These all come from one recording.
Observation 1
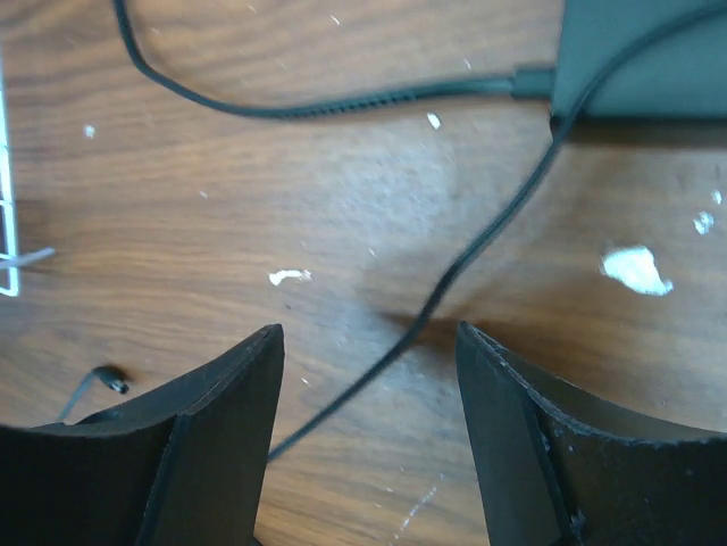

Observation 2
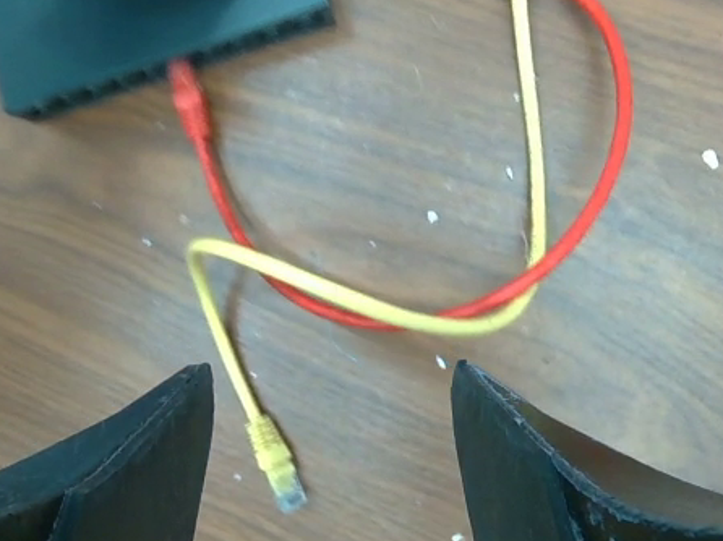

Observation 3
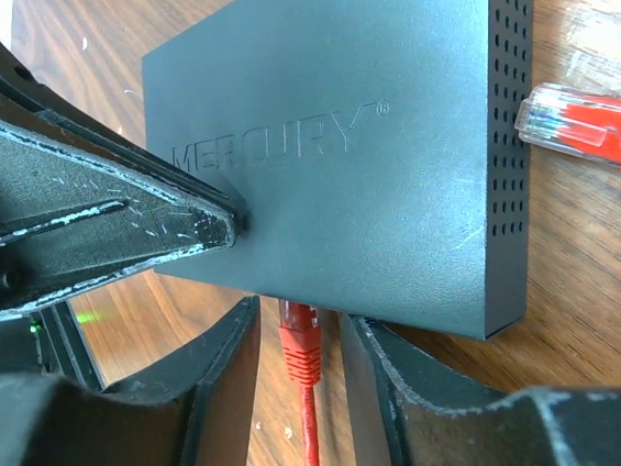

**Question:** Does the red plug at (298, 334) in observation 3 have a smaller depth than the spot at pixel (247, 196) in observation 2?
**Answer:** yes

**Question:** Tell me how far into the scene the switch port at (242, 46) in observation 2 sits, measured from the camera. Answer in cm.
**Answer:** 29.1

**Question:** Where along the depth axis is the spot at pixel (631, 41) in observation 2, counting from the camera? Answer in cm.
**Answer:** 27.5

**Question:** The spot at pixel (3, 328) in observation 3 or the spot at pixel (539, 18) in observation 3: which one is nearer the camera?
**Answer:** spot at pixel (539, 18) in observation 3

